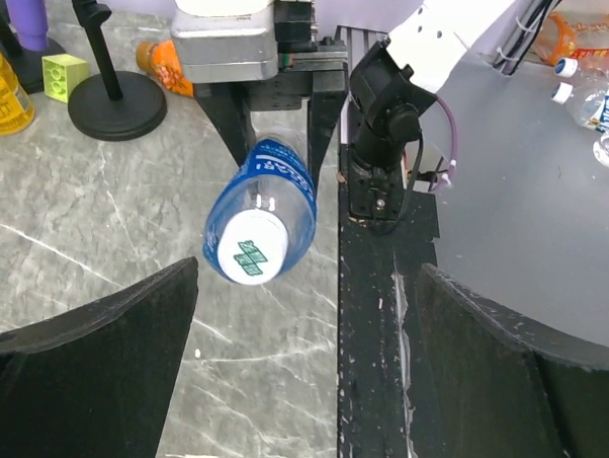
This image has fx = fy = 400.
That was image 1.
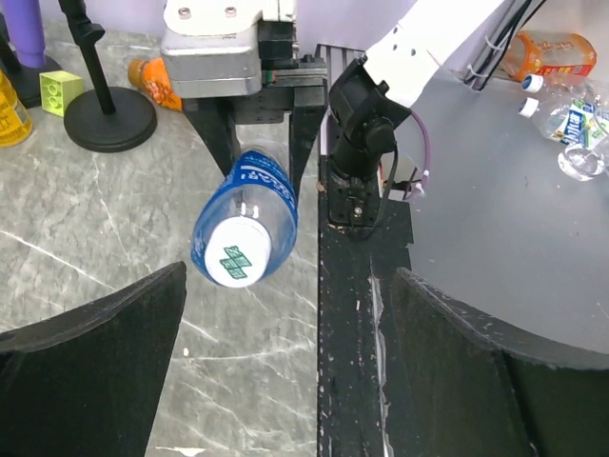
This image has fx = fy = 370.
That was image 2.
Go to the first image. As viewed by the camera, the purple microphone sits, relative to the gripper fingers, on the left.
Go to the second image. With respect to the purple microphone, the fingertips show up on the right side of the frame.
